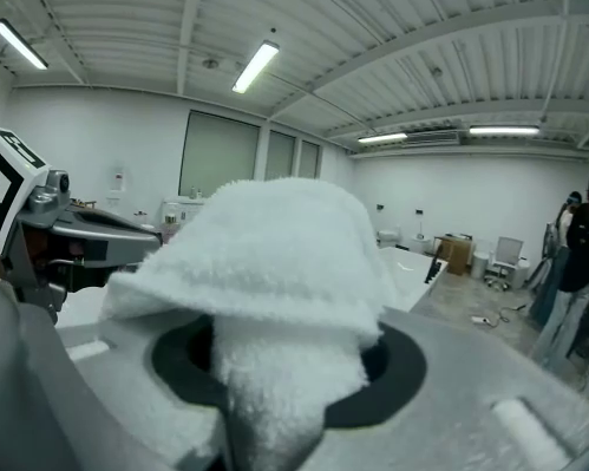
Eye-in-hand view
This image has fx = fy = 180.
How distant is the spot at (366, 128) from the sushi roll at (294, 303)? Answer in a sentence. I can't find the sushi roll in this picture.
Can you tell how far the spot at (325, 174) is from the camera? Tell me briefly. 5.01 meters, roughly.
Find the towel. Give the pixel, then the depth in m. (259, 254), 0.06 meters
